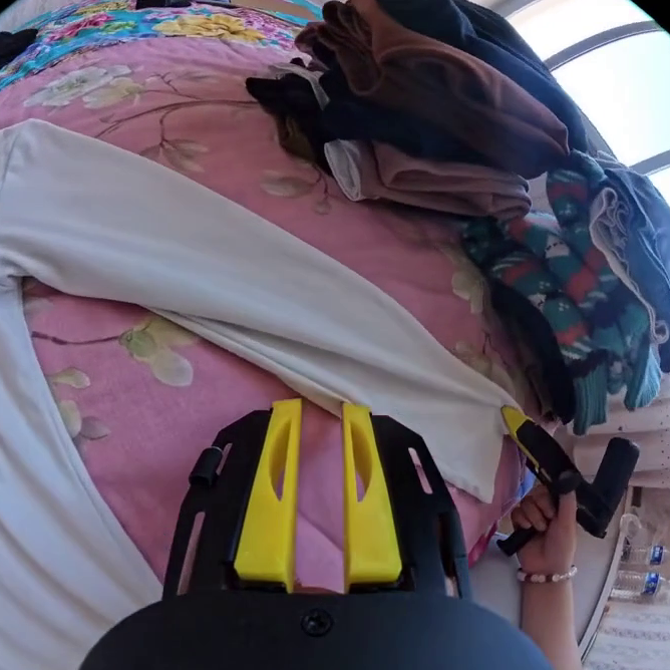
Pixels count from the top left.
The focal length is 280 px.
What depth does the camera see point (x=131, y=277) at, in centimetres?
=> about 14.5 centimetres
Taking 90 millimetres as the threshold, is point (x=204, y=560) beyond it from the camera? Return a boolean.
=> false
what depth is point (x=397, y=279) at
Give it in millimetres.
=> about 266 millimetres
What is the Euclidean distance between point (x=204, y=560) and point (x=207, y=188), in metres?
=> about 0.239 metres
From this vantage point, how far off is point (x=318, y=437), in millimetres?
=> about 173 millimetres
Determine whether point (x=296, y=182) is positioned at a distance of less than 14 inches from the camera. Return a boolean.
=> true
